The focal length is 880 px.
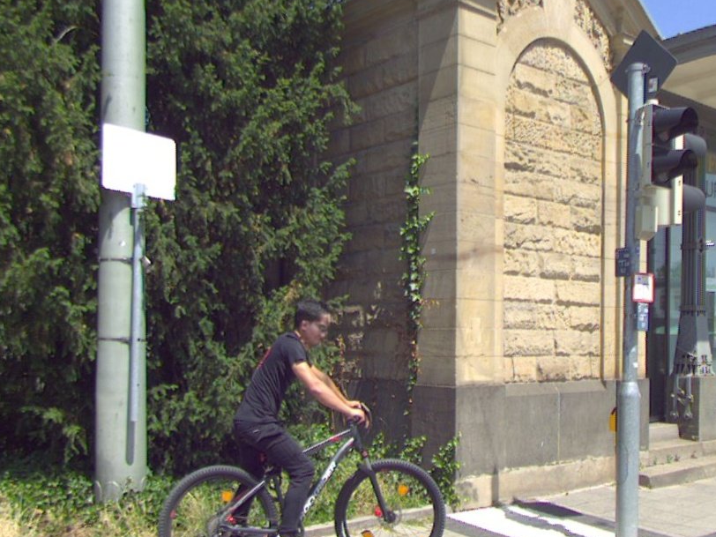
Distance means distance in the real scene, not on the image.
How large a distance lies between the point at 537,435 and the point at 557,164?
2.48 metres

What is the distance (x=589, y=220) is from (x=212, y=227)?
3.75 metres

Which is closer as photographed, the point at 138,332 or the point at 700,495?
the point at 138,332

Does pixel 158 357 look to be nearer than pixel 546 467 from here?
Yes

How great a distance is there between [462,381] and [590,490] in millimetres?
1845

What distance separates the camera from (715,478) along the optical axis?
8.85 metres

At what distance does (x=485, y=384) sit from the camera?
24.2 feet

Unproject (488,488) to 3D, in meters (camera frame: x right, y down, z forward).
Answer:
(1.13, 1.81, 7.32)

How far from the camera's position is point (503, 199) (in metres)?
7.76

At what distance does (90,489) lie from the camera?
641cm

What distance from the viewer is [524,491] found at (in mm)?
7688

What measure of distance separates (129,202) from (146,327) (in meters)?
1.10

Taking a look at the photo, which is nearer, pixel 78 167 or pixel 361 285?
pixel 78 167

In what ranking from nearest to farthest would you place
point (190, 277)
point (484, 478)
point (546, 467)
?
1. point (190, 277)
2. point (484, 478)
3. point (546, 467)

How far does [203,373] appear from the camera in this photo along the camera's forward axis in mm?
6900

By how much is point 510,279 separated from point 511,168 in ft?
3.17

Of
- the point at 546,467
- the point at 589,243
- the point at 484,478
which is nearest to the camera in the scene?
the point at 484,478

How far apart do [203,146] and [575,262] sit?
374 cm

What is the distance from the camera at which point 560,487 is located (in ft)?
26.3

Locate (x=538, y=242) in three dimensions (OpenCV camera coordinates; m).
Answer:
(1.68, -0.23, 8.13)

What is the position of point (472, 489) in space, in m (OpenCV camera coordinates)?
(0.96, 1.78, 7.18)

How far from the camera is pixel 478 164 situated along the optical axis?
750 cm

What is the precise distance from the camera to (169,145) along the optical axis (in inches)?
260
